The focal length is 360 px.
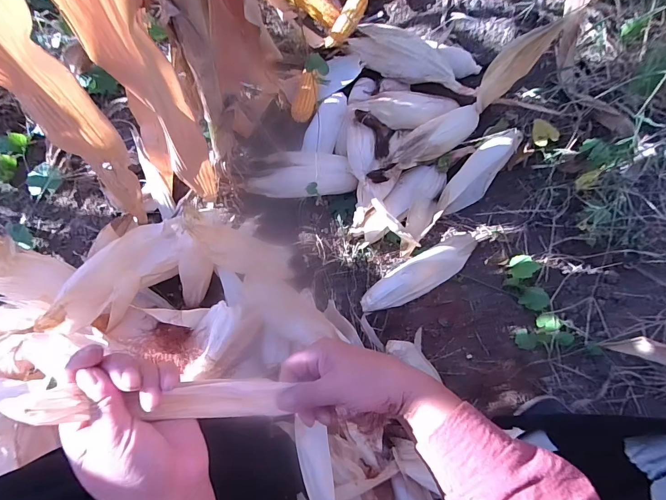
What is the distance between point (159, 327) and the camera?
1.808 ft

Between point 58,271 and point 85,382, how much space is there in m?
0.365

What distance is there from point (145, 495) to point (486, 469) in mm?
243

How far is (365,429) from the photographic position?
0.569 metres

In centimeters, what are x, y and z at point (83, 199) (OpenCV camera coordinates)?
(-50.8, -10.2, 70.7)

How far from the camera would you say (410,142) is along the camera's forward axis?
700 mm

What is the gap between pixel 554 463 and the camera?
283mm

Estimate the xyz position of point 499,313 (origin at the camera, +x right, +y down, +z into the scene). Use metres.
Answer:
(0.299, 0.116, 0.665)

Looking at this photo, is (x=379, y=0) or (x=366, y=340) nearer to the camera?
(x=366, y=340)

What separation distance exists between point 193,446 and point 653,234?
820 mm

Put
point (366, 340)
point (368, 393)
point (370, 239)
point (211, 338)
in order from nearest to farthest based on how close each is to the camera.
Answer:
1. point (368, 393)
2. point (211, 338)
3. point (366, 340)
4. point (370, 239)

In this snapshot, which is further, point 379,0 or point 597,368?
point 379,0

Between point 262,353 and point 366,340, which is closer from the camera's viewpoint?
point 262,353

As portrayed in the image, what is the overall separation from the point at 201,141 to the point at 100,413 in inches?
15.92

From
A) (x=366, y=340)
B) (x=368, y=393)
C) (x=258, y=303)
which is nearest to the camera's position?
(x=368, y=393)

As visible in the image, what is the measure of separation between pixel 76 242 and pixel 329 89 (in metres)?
0.621

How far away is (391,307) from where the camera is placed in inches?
27.19

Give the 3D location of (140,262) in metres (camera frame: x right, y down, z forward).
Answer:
(-0.315, 0.021, 0.568)

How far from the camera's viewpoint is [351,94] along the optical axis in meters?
0.811

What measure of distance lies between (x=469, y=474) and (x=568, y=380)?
18.34 inches

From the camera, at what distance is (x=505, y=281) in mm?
680

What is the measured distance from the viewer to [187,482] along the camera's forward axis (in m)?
0.234

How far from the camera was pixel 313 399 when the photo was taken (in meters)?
0.317
